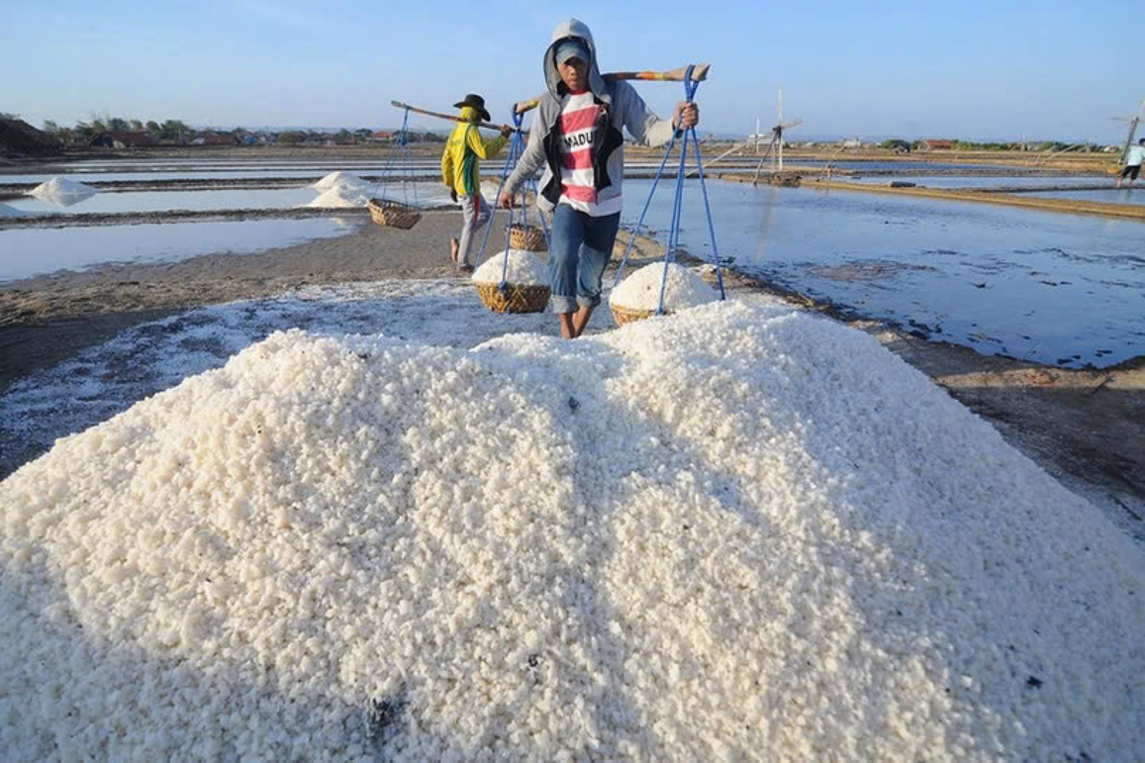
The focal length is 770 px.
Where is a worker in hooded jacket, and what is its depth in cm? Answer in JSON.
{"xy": [584, 166], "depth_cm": 375.0}
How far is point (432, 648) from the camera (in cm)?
200.1
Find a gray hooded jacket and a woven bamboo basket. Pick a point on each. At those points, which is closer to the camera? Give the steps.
Gray hooded jacket: pixel (611, 138), depth ≈ 367.1 cm
Woven bamboo basket: pixel (513, 297), depth ≈ 485.7 cm
Depths: 367.1 < 485.7
Answer: gray hooded jacket
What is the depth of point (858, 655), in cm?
197.3
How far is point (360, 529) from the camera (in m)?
2.189
